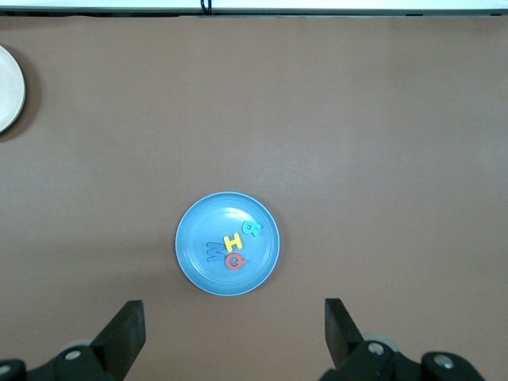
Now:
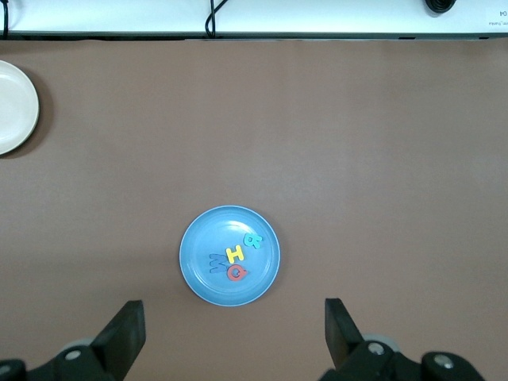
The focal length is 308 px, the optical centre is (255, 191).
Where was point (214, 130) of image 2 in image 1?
[211, 113]
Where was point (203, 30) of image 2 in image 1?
[199, 6]
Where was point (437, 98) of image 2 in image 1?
[446, 79]
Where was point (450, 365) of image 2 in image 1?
on the gripper
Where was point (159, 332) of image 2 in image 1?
[156, 322]
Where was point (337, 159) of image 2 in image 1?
[340, 143]
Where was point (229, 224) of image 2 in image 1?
[227, 211]
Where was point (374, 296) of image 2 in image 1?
[376, 285]
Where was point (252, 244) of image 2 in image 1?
[251, 231]
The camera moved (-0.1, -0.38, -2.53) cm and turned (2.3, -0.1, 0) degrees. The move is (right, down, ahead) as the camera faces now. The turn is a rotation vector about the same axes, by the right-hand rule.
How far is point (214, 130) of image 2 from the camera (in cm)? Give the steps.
Match in image 1: (211, 113)
Lens distortion: small
With the camera's turn undone = (211, 113) rotated by (-2.3, 0.1, 0) degrees = (212, 126)
Parallax in y = 126 - 130 = -4 px, too small to triangulate
Estimated depth ≈ 64.2 cm
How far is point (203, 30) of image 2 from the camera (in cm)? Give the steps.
Match in image 1: (199, 6)
Lens distortion: small
With the camera's turn undone = (199, 6) rotated by (-2.3, 0.1, 0) degrees = (201, 22)
Parallax in y = 22 - 30 = -8 px, too small to triangulate
Estimated depth ≈ 65.3 cm
